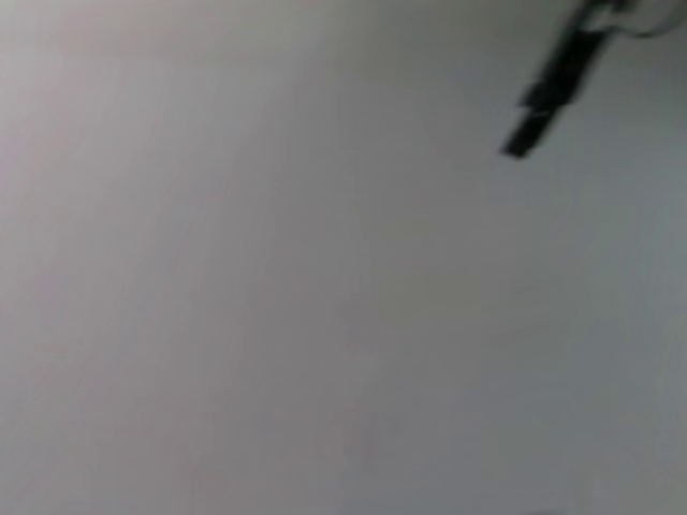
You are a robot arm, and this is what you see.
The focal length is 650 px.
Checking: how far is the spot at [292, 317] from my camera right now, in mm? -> Around 505 millimetres
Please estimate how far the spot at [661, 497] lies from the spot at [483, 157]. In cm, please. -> Around 28.8 centimetres
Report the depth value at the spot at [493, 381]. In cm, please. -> Around 51.5 centimetres
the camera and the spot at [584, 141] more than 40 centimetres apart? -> Yes
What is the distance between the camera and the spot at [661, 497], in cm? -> Around 47.6 centimetres
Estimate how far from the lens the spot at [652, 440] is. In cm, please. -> Around 48.8 centimetres
